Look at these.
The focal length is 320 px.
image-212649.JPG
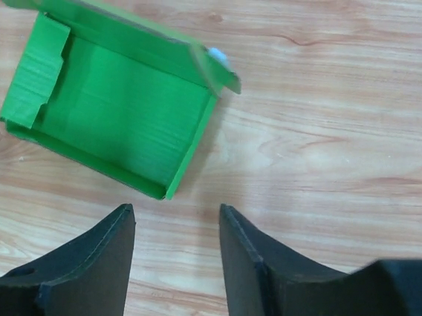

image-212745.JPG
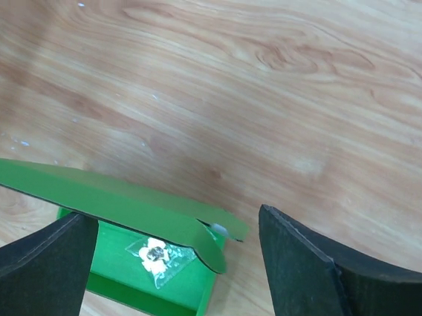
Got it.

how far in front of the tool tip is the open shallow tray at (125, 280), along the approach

~0.015 m

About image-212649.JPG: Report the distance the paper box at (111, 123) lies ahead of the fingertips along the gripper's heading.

~0.094 m

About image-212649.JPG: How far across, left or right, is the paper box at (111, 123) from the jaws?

Left: 0.042 m

